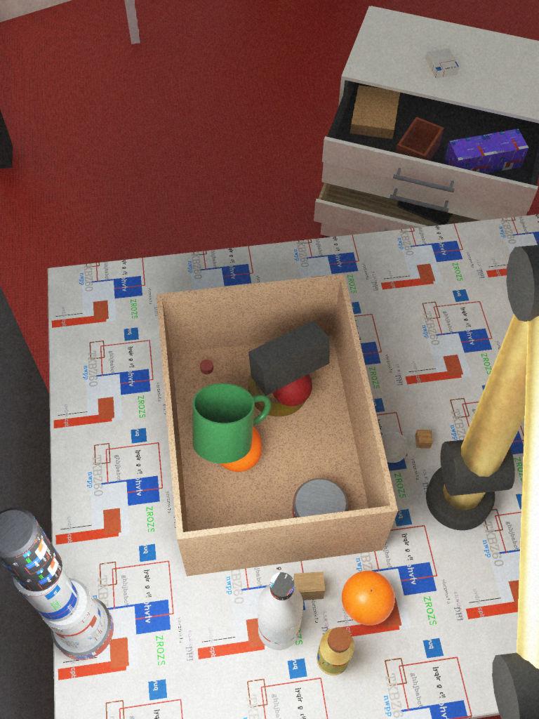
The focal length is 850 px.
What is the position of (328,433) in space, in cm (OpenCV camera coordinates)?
(9.6, 12.2, 139.2)

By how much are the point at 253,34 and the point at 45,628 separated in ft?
7.634

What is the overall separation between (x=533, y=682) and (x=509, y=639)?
1.434 ft

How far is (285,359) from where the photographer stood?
1.284 metres

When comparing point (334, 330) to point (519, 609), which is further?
point (334, 330)

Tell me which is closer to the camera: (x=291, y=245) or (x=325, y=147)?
(x=291, y=245)

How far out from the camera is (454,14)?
10.552 feet

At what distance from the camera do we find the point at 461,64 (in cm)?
234.2

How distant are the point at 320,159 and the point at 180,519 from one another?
1.931 metres

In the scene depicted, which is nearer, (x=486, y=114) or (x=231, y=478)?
(x=231, y=478)

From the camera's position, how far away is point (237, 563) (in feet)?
4.109

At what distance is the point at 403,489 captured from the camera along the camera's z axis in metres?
1.347

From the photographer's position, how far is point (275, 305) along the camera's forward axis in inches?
54.57

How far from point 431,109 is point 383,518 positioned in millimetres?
1557

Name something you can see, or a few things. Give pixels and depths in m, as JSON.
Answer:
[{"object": "cap", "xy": [206, 366], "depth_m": 1.440}, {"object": "block", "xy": [289, 357], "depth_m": 1.286}]

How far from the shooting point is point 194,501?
1330mm

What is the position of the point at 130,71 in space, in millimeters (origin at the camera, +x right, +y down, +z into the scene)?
(-499, -1030, 3040)

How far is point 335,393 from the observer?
1.430 meters
